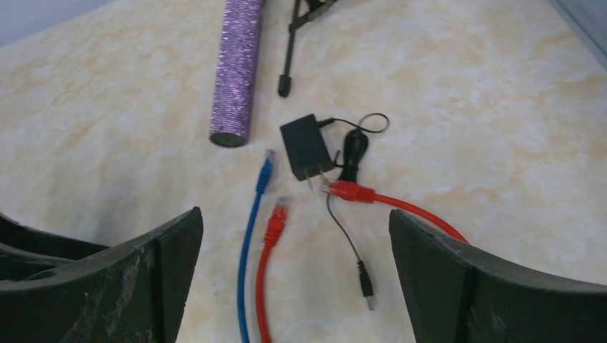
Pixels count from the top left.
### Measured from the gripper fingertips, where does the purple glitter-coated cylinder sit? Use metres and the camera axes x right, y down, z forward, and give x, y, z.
(-0.064, -0.155, 0.175)

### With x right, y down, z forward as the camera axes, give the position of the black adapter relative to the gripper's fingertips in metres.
(0.010, -0.031, 0.114)

